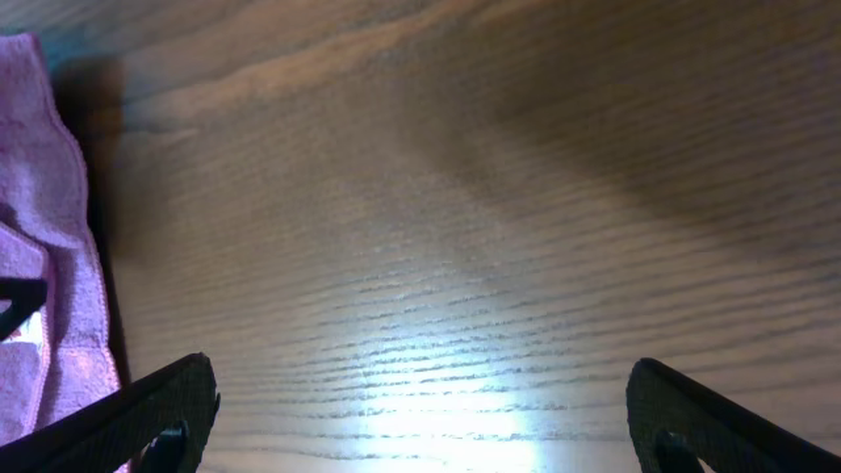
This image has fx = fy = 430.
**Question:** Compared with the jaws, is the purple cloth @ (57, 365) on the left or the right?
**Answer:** left

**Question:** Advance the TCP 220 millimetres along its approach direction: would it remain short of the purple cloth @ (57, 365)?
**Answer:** No.

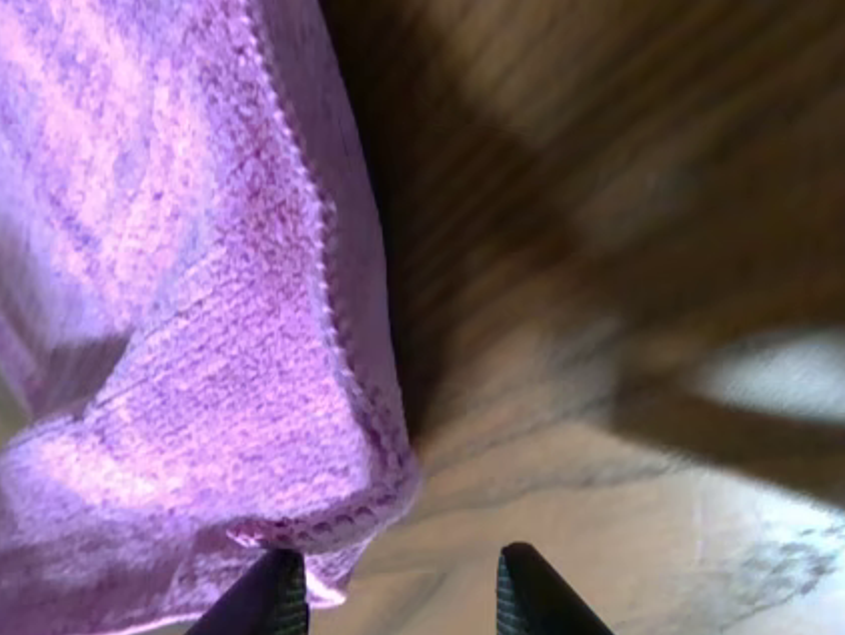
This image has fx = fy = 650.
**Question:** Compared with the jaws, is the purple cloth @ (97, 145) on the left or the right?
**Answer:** left

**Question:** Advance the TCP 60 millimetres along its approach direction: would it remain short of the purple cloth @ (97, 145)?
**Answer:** Yes.

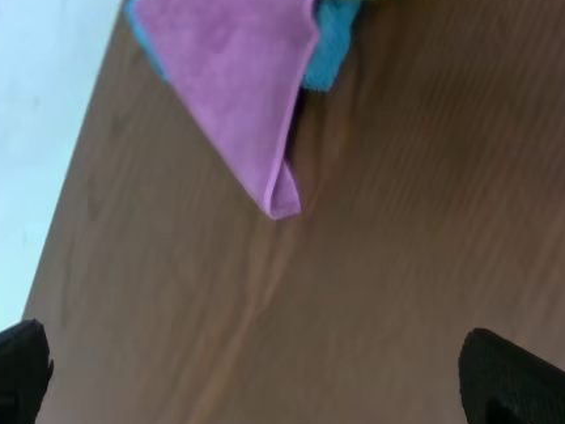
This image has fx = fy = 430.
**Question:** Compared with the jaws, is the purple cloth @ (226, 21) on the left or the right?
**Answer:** left

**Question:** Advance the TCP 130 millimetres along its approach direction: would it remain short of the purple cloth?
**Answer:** Yes.

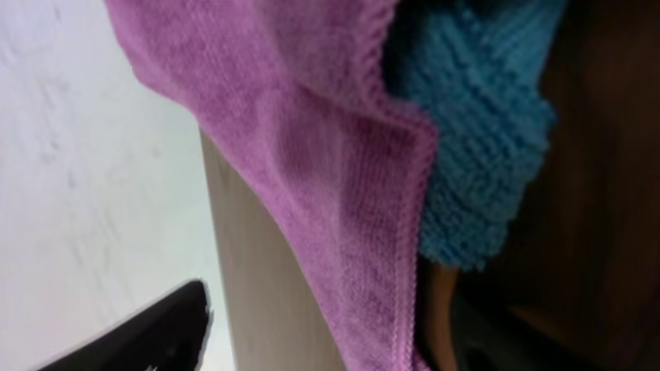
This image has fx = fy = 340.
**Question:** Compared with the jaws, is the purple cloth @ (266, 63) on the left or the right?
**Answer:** left

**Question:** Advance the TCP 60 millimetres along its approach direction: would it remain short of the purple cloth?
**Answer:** No.

